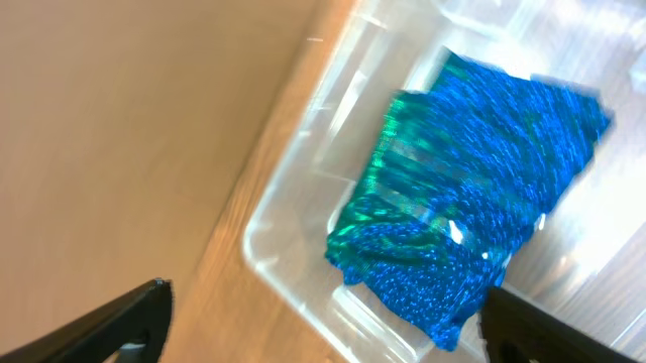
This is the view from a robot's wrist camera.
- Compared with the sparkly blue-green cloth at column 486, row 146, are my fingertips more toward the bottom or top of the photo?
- Bottom.
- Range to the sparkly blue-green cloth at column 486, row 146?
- 28.3 centimetres.
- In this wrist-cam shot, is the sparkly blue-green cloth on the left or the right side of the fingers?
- Right.
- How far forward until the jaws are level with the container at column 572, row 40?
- 24.9 centimetres.
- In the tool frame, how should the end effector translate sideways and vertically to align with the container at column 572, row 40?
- Right by 22.4 centimetres, up by 5.9 centimetres.
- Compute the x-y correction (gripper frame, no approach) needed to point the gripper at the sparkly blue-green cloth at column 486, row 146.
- Right by 13.9 centimetres, down by 2.4 centimetres.
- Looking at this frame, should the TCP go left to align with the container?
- Nope.
